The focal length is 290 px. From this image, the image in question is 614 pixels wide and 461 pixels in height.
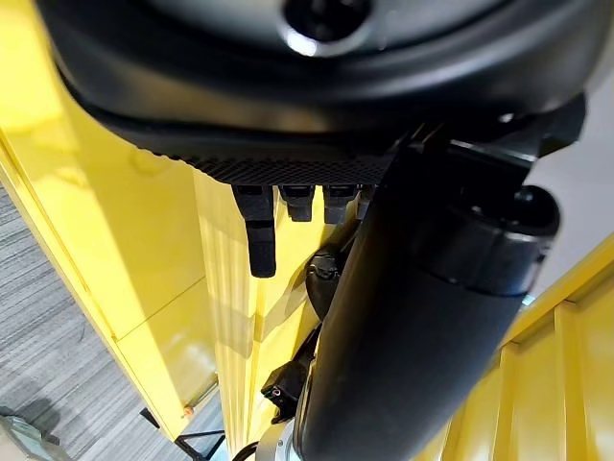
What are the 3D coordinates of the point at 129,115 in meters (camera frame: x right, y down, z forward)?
(-0.037, -0.024, 0.056)

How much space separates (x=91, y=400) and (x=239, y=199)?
42.54 inches

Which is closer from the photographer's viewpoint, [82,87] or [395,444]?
[82,87]

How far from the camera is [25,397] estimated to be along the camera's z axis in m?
0.70

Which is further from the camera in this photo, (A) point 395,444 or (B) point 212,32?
(A) point 395,444

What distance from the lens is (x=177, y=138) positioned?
2.39 inches

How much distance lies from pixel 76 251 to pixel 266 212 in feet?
1.74

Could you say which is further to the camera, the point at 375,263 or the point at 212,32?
the point at 375,263

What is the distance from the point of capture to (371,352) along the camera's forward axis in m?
0.07

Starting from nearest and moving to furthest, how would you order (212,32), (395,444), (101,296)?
(212,32) → (395,444) → (101,296)

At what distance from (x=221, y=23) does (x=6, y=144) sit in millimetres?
524

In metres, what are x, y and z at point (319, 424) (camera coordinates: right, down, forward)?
(0.000, 0.064, 0.102)

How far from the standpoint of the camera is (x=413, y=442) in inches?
3.47

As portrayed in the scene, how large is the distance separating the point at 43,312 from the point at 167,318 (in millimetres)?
267

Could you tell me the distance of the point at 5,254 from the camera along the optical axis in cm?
56.3

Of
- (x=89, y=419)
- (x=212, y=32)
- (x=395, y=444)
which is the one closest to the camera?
(x=212, y=32)

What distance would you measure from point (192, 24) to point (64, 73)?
0.03m

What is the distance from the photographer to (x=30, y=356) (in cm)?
67.2

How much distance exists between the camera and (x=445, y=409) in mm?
79

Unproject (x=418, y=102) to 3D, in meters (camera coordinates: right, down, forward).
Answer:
(0.017, -0.024, 0.049)

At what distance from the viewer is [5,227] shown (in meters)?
0.55

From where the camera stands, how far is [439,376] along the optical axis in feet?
0.23

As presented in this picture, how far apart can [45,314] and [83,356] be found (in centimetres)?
17.9
